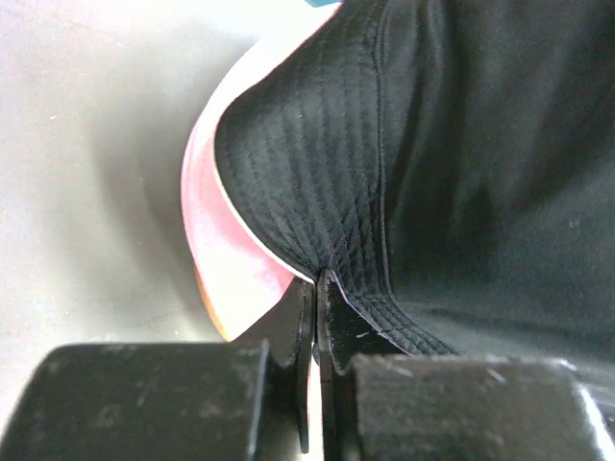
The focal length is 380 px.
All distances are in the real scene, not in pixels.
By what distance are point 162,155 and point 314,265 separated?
120mm

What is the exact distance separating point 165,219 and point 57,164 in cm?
5.6

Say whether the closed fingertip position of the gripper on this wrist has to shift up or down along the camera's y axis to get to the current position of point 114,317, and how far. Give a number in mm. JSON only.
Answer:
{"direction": "down", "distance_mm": 22}

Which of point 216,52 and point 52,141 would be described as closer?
point 52,141

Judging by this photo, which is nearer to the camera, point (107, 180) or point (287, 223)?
point (287, 223)

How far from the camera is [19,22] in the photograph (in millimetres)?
166

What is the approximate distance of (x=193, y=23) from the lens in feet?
0.78

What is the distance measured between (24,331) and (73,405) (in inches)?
6.15

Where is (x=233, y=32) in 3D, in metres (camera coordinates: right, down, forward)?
(-0.055, -0.141, 0.263)

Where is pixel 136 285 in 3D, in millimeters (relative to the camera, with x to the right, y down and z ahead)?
(-88, 27, 187)

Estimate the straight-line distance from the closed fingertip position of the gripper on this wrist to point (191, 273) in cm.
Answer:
9.3

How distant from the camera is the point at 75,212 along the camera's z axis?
171 mm

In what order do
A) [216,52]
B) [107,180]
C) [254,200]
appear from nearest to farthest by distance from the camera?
1. [254,200]
2. [107,180]
3. [216,52]

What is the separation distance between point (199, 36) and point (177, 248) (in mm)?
139

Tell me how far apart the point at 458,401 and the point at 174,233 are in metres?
0.20

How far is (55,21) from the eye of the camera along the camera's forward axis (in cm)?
17.7

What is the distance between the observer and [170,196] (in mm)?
208

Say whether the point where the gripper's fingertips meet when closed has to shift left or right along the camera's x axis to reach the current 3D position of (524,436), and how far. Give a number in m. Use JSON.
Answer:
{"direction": "right", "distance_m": 0.016}

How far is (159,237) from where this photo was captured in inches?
7.89

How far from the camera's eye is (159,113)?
8.30 inches

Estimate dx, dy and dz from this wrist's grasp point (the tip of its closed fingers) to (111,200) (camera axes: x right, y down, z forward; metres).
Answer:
(-0.100, -0.034, 0.035)

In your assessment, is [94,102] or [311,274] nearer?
[311,274]

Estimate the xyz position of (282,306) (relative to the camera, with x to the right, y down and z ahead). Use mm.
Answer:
(-8, 21, 104)

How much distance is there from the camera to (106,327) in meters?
0.17

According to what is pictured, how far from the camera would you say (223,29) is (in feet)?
0.84

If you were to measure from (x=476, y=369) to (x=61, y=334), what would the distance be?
180 mm

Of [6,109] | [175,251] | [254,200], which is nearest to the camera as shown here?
[254,200]
